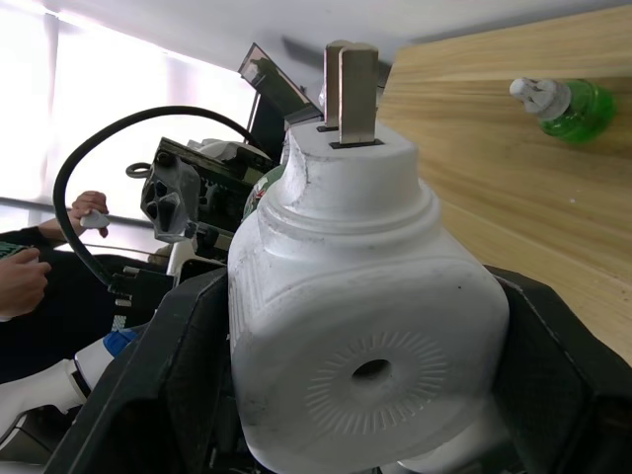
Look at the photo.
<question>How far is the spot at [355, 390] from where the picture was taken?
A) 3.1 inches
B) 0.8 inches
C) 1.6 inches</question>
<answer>A) 3.1 inches</answer>
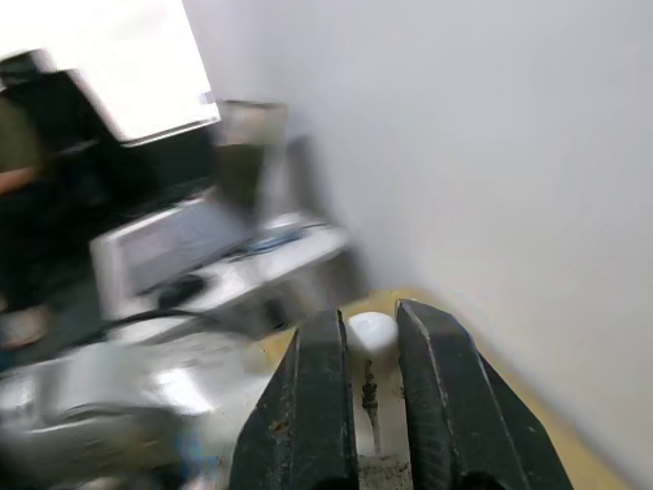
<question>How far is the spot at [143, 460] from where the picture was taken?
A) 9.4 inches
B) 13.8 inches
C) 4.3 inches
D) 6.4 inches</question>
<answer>A) 9.4 inches</answer>
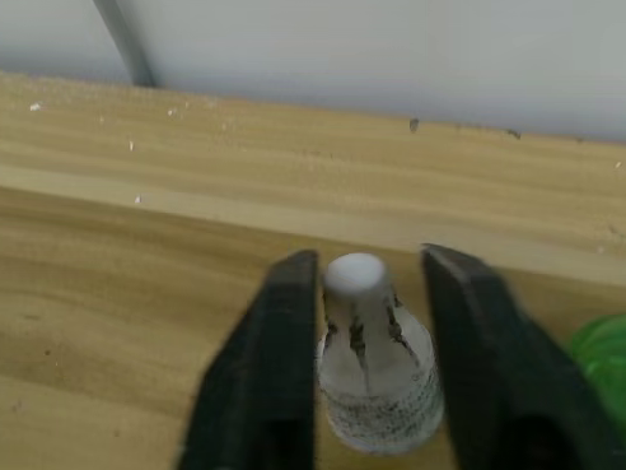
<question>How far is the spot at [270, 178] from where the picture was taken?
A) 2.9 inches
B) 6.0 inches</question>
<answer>B) 6.0 inches</answer>
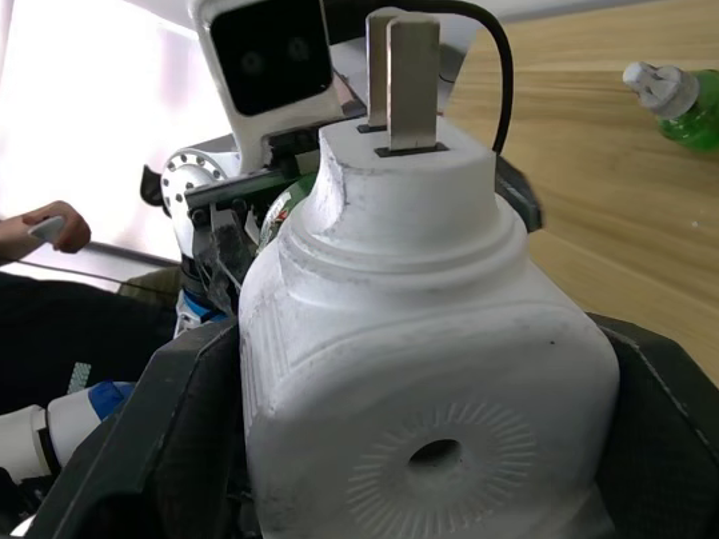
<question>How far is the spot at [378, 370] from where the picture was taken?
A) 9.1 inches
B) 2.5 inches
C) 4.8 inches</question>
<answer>B) 2.5 inches</answer>
